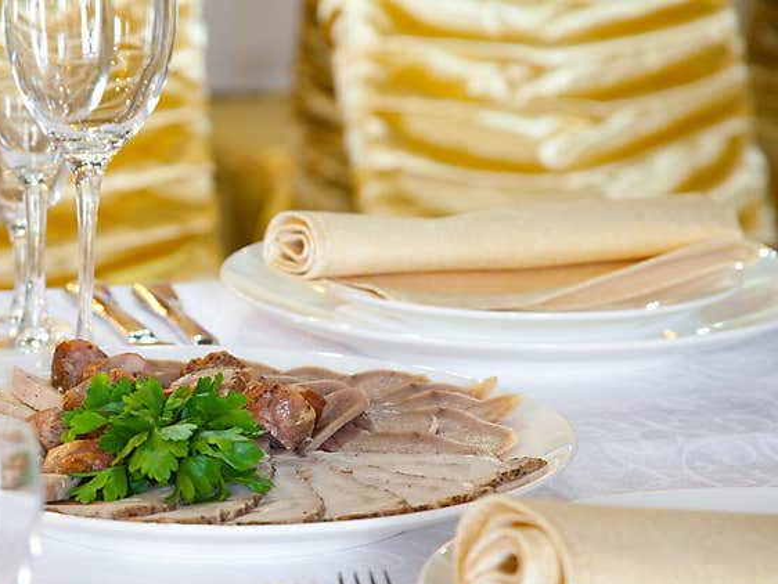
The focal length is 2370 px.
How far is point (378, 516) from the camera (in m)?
0.807
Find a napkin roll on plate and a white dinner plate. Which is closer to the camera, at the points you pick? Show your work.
Napkin roll on plate: pixel (523, 253), depth ≈ 114.8 cm
White dinner plate: pixel (260, 539), depth ≈ 80.3 cm
Comparison: 80.3 < 114.8
Answer: white dinner plate
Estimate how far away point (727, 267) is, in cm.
115.4
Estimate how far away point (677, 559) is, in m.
0.714
